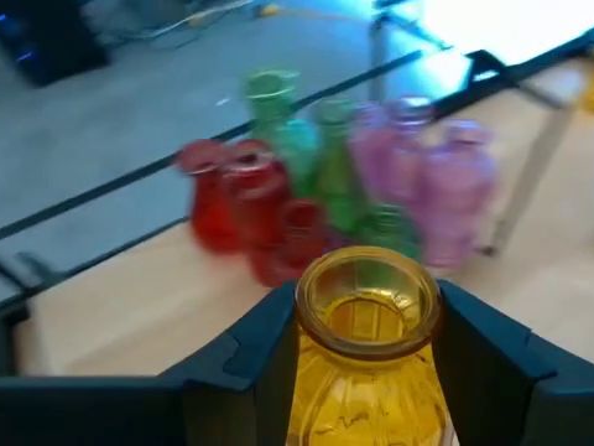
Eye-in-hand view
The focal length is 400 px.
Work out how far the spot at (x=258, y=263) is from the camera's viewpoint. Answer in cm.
32.9 cm
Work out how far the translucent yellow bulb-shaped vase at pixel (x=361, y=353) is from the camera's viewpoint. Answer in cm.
8.8 cm
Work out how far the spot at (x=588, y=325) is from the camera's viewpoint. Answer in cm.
34.5 cm
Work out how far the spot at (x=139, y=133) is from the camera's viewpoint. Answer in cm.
195.9 cm
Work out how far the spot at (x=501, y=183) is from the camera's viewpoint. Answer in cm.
46.1 cm
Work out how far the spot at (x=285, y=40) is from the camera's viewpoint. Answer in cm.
240.7 cm
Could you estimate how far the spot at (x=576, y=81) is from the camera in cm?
57.1 cm
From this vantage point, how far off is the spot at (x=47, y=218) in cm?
166.6 cm
